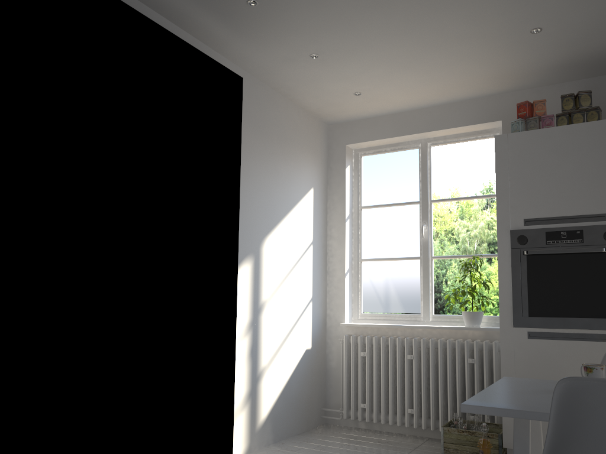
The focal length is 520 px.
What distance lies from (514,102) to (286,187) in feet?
5.92

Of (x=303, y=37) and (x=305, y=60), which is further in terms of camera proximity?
(x=305, y=60)

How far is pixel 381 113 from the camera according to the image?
4372 mm

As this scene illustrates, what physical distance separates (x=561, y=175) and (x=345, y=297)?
192 cm

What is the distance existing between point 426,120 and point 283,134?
1171 mm

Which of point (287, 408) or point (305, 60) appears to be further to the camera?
point (287, 408)

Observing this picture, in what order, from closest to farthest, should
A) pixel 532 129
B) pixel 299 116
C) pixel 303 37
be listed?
pixel 303 37 → pixel 532 129 → pixel 299 116

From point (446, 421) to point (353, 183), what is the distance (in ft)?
6.91

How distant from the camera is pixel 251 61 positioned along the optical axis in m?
3.47

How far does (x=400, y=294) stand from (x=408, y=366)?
0.66 m

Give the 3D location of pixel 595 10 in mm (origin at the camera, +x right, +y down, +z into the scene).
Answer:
(1578, -1277, 2829)

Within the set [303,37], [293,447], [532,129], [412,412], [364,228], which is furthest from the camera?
[364,228]

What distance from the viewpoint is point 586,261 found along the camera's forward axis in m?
3.09

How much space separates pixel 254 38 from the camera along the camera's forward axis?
3171mm

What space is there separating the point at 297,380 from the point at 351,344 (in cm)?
52

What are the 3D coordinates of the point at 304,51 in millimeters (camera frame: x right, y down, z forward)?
(9, -1242, 3324)

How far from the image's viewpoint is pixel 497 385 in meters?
2.10

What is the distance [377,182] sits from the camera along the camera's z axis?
15.0 feet

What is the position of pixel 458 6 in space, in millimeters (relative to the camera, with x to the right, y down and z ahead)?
(830, -1290, 2801)

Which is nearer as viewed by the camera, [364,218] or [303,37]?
[303,37]

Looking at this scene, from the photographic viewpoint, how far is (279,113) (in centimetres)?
396

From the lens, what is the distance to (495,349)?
363cm

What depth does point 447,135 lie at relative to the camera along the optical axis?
4.26m
